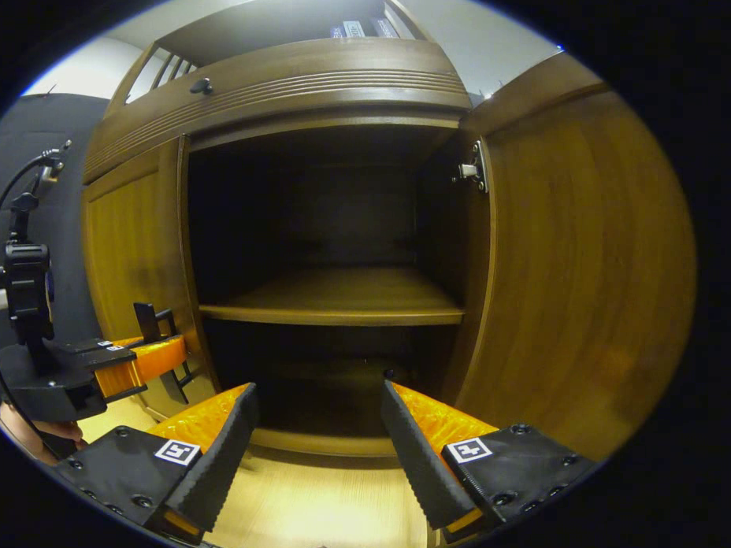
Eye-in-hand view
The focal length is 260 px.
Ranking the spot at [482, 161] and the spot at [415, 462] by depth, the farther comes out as the spot at [482, 161].
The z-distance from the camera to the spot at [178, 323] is 21.5 centimetres.
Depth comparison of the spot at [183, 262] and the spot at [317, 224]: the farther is the spot at [317, 224].
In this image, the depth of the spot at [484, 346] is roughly 20.6 centimetres.
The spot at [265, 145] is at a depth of 24.9 centimetres.
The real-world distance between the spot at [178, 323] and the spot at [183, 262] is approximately 8.1 centimetres.
